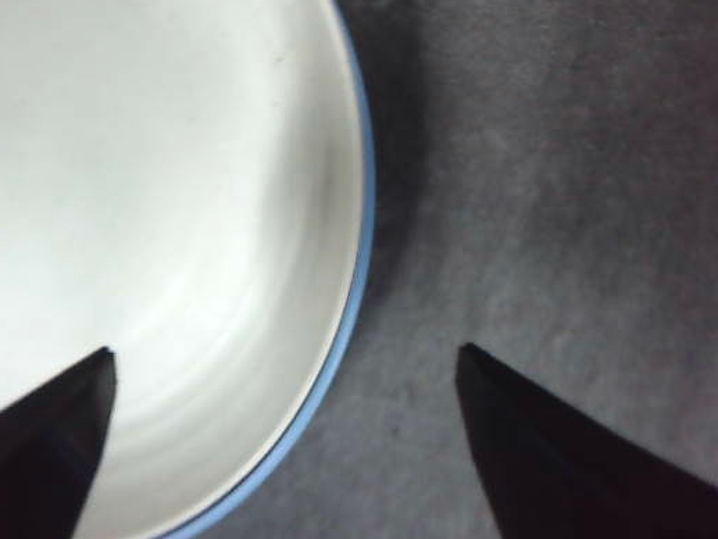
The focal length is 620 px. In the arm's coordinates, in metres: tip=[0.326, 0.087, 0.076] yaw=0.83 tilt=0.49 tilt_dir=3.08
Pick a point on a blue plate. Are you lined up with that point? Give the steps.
Blue plate: pixel (357, 218)
Where the gripper would land: (321, 343)
Error right in the image ≈ 0.008 m
Error up in the image ≈ 0.029 m
Image right, in the arm's axes = (cos(yaw), sin(yaw)) = (cos(0.83), sin(0.83)) = (0.675, 0.738)
Image up, in the arm's axes = (-sin(yaw), cos(yaw)) = (-0.738, 0.675)
Move = error right × image right + error up × image up = 0.008 × (0.675, 0.738) + 0.029 × (-0.738, 0.675) = (-0.016, 0.025) m
Target = tip + move = (0.326, 0.087) + (-0.016, 0.025) = (0.310, 0.112) m
Length of the move = √((-0.016)² + 0.025²) = 0.030 m
Lined up (within 0.02 m)? 0.030 ≥ 0.02, so no
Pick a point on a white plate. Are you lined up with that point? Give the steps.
White plate: pixel (64, 161)
Where the gripper would land: (321, 343)
Error right in the image ≈ -0.085 m
Error up in the image ≈ 0.046 m
Image right, in the arm's axes = (cos(yaw), sin(yaw)) = (cos(0.83), sin(0.83)) = (0.675, 0.738)
Image up, in the arm's axes = (-sin(yaw), cos(yaw)) = (-0.738, 0.675)
Move = error right × image right + error up × image up = -0.085 × (0.675, 0.738) + 0.046 × (-0.738, 0.675) = (-0.091, -0.032) m
Target = tip + move = (0.326, 0.087) + (-0.091, -0.032) = (0.235, 0.055) m
Length of the move = √((-0.091)² + (-0.032)²) = 0.096 m
Lined up (within 0.02 m)? 0.096 ≥ 0.02, so no
